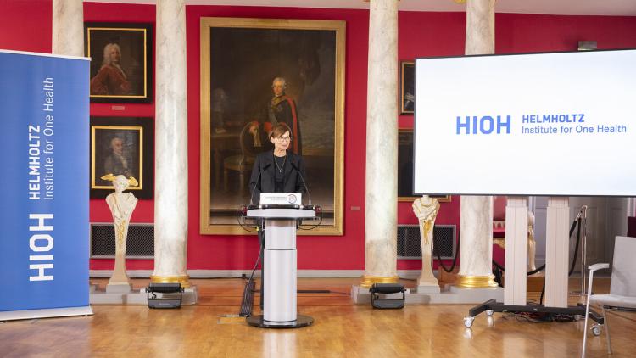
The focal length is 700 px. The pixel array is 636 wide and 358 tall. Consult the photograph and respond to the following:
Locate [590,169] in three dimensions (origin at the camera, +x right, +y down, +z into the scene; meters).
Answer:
(2.25, -0.08, 5.80)

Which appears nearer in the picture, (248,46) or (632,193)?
(632,193)

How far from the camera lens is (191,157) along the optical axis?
1002cm

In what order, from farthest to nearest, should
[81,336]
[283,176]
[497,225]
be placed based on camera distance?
[497,225], [283,176], [81,336]

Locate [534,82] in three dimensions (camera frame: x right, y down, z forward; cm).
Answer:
(184, -82, 596)

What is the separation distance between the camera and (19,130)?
6051 millimetres

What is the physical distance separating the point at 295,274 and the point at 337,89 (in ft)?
16.1

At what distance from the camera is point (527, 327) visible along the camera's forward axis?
6152mm

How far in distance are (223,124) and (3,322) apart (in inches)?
183

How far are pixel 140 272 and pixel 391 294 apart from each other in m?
4.16

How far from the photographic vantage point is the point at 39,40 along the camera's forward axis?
32.2ft

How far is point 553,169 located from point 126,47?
21.0 ft

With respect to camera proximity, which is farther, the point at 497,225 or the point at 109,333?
the point at 497,225

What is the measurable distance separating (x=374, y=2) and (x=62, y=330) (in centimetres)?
468

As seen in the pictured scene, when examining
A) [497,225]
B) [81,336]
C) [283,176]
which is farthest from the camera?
[497,225]

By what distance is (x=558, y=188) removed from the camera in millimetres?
5914

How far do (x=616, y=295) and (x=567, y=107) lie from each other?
164 centimetres

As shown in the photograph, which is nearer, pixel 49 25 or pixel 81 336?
pixel 81 336

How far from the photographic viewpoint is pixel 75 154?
6.30 m

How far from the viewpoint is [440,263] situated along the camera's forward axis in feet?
31.1

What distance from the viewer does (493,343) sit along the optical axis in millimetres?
5469

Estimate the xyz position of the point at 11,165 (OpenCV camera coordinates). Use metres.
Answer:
(-2.62, -0.12, 6.00)

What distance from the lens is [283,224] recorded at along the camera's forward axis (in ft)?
18.2
